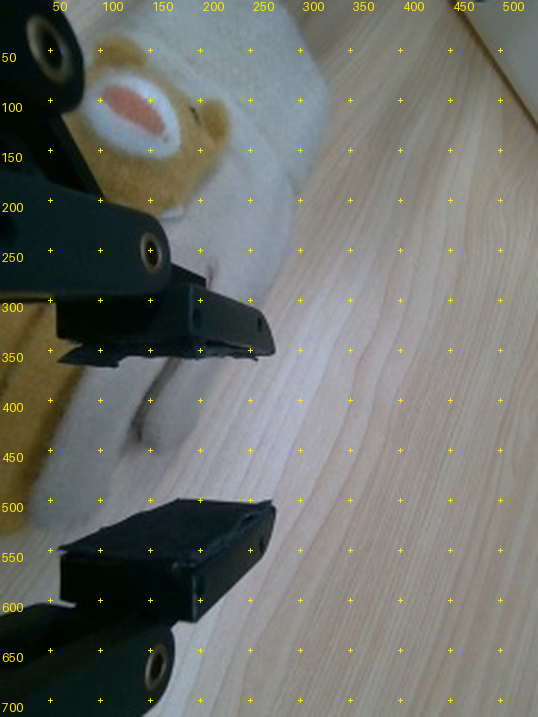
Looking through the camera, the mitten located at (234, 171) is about 6.3 inches away.
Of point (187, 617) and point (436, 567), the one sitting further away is point (436, 567).
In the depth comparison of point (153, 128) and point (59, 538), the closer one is point (153, 128).
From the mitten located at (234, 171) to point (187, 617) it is 5.3 inches.
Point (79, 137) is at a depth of 4.9 inches.
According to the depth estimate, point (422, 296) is 10.1 inches from the camera.
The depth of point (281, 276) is 8.4 inches.
